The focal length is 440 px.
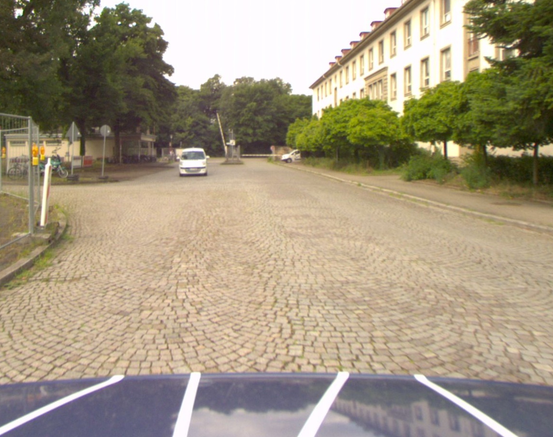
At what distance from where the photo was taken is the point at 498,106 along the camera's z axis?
1162 centimetres

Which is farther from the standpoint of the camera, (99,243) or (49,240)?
(99,243)

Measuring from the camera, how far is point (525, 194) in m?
15.2

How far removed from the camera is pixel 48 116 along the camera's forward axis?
29518 mm

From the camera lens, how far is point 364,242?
28.3ft

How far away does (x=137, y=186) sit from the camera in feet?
65.3

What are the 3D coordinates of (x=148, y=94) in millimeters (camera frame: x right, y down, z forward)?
(-12165, -11519, 38349)

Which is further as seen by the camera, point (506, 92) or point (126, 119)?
point (126, 119)

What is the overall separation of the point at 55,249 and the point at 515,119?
1044 centimetres

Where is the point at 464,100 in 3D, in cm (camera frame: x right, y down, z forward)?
(583, -385, 1495)

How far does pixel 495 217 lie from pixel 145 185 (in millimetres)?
14518

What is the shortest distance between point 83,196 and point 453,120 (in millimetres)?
13130

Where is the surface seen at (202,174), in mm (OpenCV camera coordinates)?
(-4923, -2857, 27679)

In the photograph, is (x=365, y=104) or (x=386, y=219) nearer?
(x=386, y=219)

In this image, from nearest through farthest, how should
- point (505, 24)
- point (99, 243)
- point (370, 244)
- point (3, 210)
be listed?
1. point (99, 243)
2. point (370, 244)
3. point (3, 210)
4. point (505, 24)

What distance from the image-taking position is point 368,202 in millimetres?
15045

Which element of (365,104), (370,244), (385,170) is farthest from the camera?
(365,104)

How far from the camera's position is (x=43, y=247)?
6.38 m

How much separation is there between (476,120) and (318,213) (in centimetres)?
503

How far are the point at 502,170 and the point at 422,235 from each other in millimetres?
13462

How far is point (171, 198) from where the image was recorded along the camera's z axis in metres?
14.9

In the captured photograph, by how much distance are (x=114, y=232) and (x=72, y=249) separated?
5.16 feet

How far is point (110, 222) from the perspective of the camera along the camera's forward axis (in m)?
9.78
